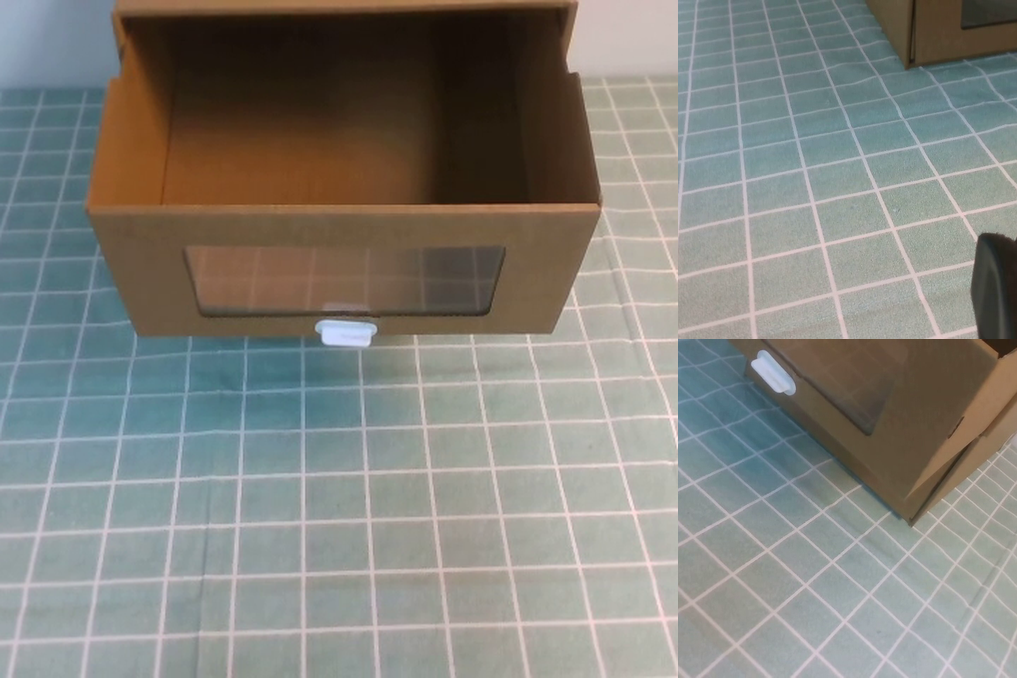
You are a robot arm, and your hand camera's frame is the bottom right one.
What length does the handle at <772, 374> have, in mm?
35 millimetres

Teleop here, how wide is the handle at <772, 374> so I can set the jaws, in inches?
0.6 inches

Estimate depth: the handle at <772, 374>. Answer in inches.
11.8 inches

